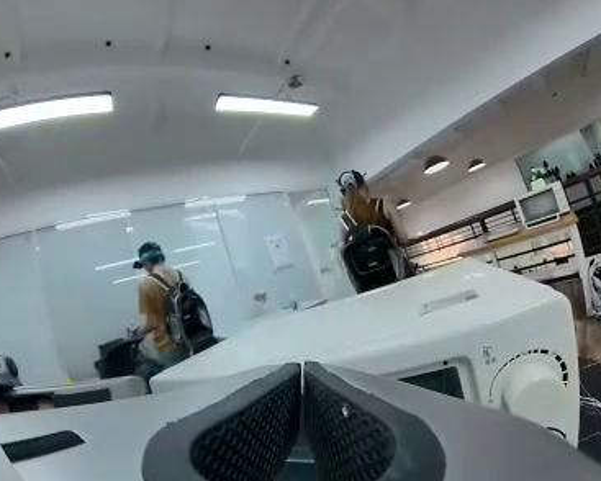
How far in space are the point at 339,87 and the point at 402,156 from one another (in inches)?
54.10

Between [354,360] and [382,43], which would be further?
[382,43]

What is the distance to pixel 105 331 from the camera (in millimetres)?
2012

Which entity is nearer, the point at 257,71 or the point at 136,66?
the point at 136,66

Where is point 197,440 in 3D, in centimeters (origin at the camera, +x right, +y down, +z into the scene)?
(-2.8, 5.4, 5.2)

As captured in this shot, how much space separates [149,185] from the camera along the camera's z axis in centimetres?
273.9

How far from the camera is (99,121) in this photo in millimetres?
2301

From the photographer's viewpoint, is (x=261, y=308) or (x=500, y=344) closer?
(x=500, y=344)

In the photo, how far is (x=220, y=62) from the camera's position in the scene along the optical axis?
2.445 meters

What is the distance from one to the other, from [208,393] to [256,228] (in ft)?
10.658

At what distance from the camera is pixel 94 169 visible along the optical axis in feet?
7.986

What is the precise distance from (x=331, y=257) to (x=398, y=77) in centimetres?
276.7

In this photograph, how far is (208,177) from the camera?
3177 mm

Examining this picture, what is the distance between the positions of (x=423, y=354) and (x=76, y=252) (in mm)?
3151

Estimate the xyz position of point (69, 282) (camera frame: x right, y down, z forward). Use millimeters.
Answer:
(-2370, 417, 1978)

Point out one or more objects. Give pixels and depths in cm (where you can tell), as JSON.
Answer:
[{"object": "white knob", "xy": [529, 385]}, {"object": "oven", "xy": [454, 319], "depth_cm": 14.4}]

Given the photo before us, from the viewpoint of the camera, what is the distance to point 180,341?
1512mm

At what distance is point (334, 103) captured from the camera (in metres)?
3.493
